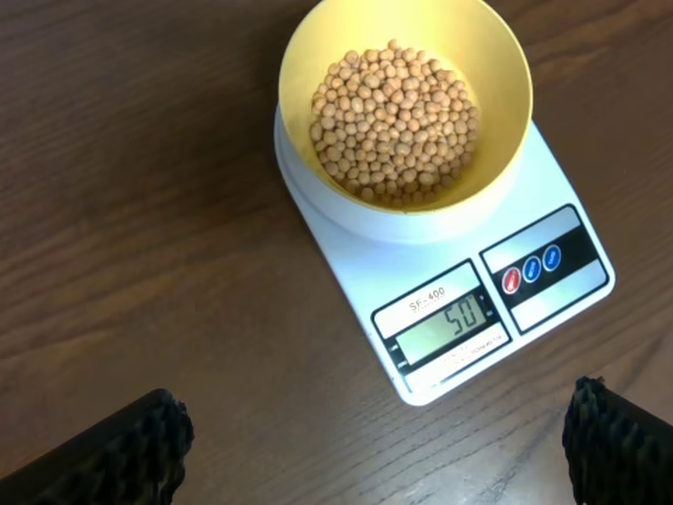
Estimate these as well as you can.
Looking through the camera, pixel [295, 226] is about 11.2 in away.
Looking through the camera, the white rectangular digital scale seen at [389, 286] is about 10.1 in away.
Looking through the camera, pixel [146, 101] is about 11.8 in away.
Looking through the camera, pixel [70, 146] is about 11.6 in away.
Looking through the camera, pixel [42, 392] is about 10.7 in away.
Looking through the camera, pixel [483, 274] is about 10.2 in away.
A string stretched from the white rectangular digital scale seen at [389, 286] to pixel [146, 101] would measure 7.6 in.
